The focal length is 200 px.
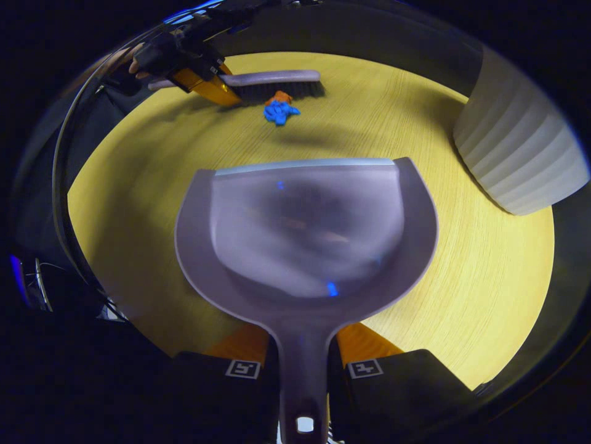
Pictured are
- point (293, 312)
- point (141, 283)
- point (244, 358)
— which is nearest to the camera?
point (244, 358)

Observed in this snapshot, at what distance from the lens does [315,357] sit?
3.20 inches

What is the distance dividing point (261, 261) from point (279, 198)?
0.061 m

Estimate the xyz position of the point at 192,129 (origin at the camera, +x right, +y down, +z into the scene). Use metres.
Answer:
(-0.157, -0.161, 0.240)

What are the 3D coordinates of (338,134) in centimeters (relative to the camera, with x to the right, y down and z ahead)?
(4.9, -11.6, 20.6)

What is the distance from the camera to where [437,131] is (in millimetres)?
201

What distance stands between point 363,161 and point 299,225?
0.087m

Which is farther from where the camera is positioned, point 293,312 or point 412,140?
point 412,140

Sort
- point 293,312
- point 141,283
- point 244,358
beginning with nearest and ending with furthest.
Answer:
point 244,358 < point 293,312 < point 141,283

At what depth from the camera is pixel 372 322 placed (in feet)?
0.464

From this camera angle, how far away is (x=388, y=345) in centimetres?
7.6

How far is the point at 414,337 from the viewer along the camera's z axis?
12.9 centimetres

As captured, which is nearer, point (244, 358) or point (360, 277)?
point (244, 358)

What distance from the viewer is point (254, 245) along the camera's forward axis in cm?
15.9

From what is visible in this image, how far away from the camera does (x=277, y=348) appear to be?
87 mm

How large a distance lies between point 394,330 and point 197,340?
0.631ft

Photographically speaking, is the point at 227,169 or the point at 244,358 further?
the point at 227,169

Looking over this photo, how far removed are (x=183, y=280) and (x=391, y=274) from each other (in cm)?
19.2

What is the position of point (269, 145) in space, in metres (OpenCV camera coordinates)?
(-0.030, -0.100, 0.209)

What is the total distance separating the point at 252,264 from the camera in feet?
0.503

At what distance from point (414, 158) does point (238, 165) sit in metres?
0.202

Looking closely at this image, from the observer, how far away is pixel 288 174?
171mm

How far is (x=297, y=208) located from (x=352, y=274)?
7.5cm
